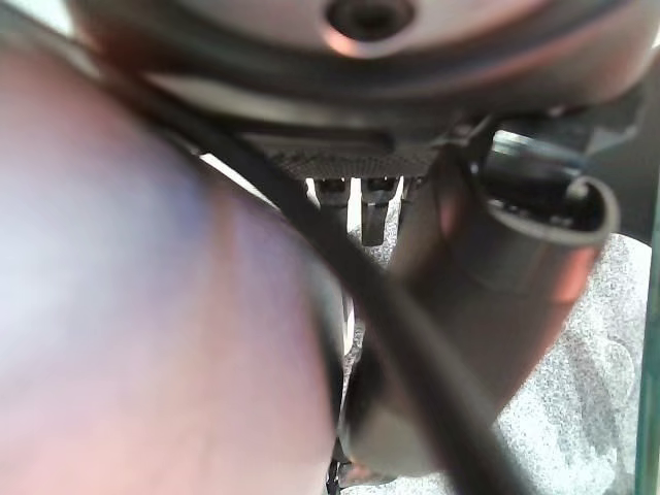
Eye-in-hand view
(1) What's the range from the camera to the surface at [252, 433]? Roughly is fine.
Solution: 7 centimetres
(2) What's the distance to the surface at [365, 345] from the camera position? Roughly is fine.
Solution: 9 centimetres
(3) Judging from the image, how far is the surface at [217, 437] from the surface at [365, 345]? Roughly is fine.
Solution: 4 centimetres
(4) Depth reading at the surface at [217, 437]? Roughly is fine.
Solution: 6 centimetres
(5) Tell me the distance from the viewpoint to the surface at [431, 275]. Roughly is fine.
Solution: 6 centimetres
